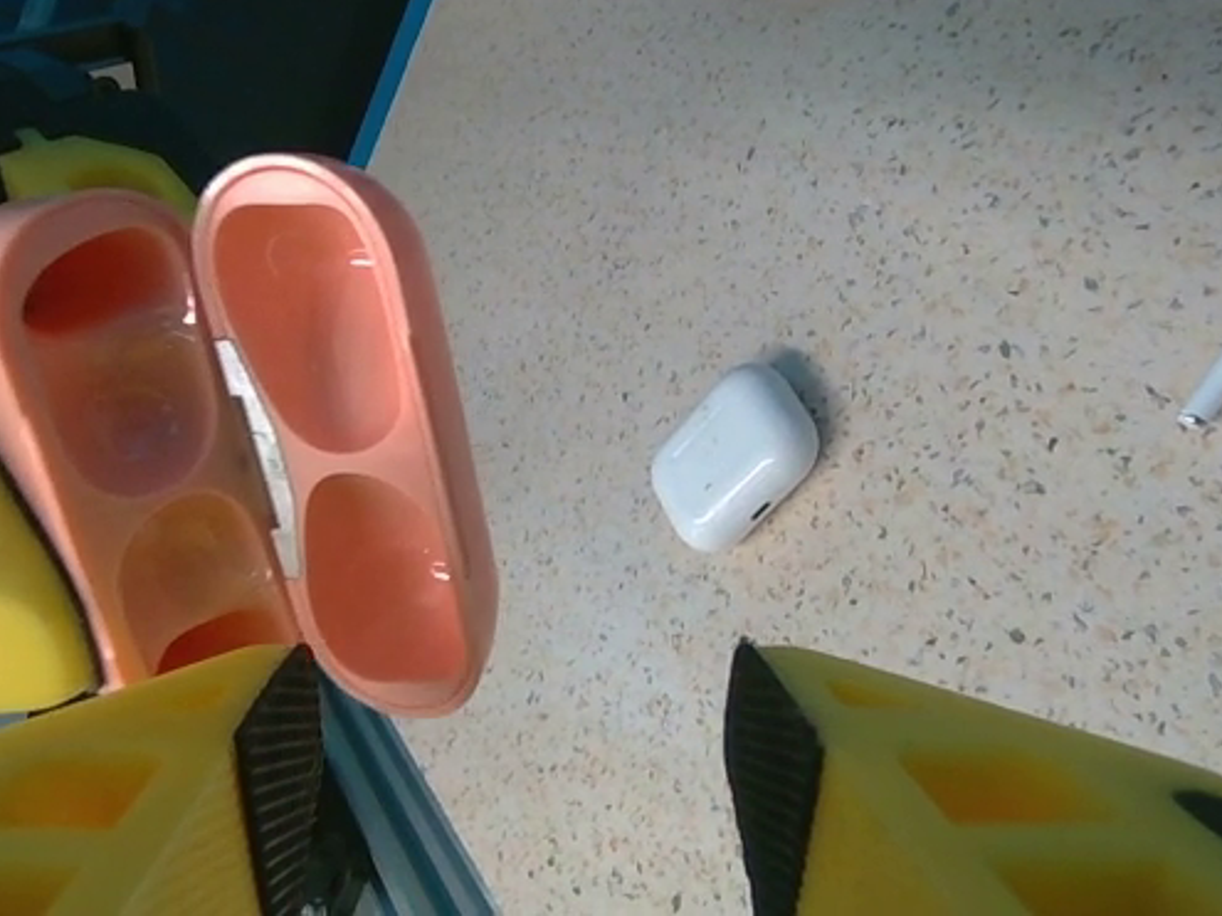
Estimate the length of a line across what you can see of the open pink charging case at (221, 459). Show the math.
True size ≈ 4.2 cm
Edge pixels: (28, 498), (459, 412)
Apparent size = √((459 - 28)² + (498 - 412)²) = 439 px
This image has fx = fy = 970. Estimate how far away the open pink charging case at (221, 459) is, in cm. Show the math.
Distance from the camera = focal length × true size / apparent size = 970 × 4.2 / 439 = 9.3 cm
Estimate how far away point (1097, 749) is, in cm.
6.7
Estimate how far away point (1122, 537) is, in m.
0.22
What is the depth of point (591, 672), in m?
0.35
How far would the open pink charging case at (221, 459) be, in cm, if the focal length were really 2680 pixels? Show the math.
Distance from the camera = focal length × true size / apparent size = 2680 × 4.2 / 439 = 25.6 cm
